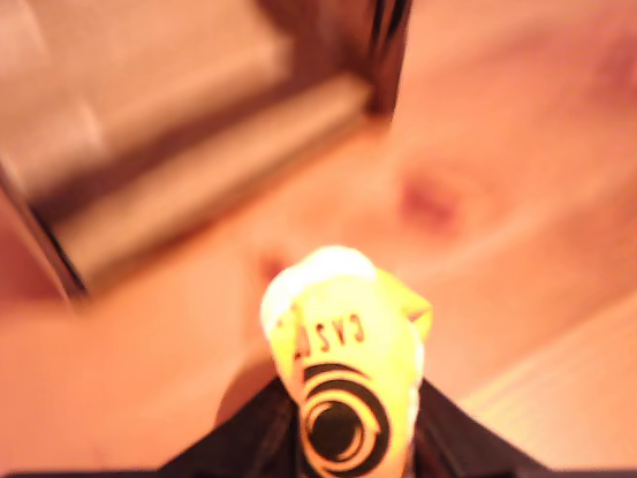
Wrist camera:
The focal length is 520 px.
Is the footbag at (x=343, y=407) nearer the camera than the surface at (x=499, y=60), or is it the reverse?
the footbag at (x=343, y=407)

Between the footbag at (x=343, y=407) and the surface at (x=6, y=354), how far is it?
5.5 inches

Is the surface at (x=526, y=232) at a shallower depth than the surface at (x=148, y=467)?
no

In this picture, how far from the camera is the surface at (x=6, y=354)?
6.8 inches

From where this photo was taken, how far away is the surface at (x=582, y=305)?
7.3 inches

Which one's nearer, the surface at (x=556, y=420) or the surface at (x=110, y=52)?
the surface at (x=556, y=420)

